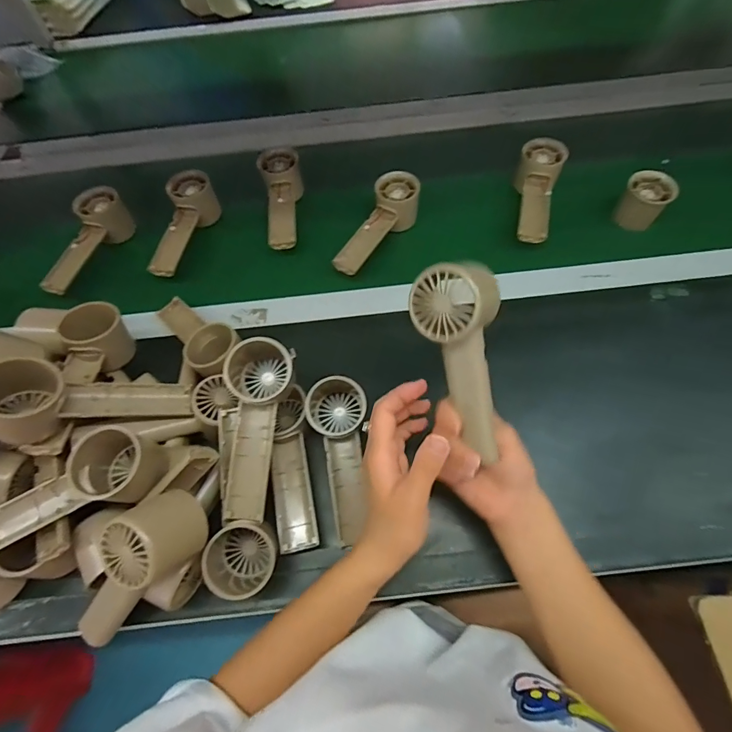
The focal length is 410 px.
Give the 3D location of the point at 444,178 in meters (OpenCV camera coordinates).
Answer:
(0.132, -0.315, 0.682)

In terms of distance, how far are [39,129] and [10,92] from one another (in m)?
0.147

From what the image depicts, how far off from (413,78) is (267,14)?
0.356 meters

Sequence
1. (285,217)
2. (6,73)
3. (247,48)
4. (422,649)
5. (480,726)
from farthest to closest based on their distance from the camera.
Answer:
(247,48)
(6,73)
(285,217)
(422,649)
(480,726)

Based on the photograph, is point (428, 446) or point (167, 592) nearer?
point (428, 446)

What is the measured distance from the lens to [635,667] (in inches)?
11.22

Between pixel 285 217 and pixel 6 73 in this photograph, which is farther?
pixel 6 73

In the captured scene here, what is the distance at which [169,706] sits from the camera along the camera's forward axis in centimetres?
30.1

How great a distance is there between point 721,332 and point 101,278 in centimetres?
88.0

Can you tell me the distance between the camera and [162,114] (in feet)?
3.324

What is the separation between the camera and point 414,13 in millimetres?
889

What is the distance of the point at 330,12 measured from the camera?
0.892m

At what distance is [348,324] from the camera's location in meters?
0.535

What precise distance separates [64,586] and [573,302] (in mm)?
623

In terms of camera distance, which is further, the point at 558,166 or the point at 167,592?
the point at 558,166

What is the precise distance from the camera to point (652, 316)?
488mm

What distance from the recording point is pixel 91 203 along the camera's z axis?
558mm

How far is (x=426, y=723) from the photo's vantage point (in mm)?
227

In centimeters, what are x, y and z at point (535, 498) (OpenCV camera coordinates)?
(13.6, 10.7, 32.7)

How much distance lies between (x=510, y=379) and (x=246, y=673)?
0.376 m

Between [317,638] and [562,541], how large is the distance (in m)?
0.208

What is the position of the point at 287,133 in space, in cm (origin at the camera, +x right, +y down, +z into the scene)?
(-13.5, -40.2, 70.2)

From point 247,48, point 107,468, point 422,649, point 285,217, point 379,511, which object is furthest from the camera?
point 247,48
